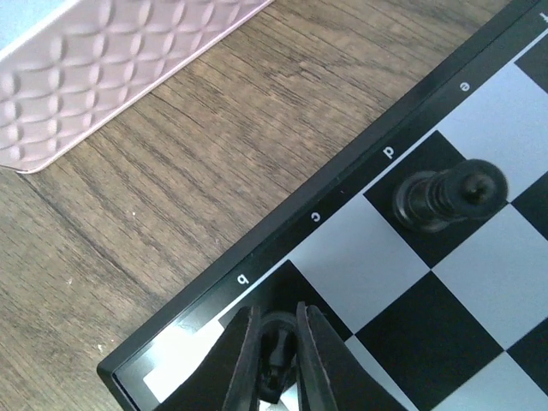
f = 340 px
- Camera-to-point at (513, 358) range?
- About 99 millimetres
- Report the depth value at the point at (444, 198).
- About 71 millimetres
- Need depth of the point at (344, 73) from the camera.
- About 128 millimetres
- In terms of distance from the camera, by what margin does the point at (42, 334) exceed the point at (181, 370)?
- About 24 millimetres
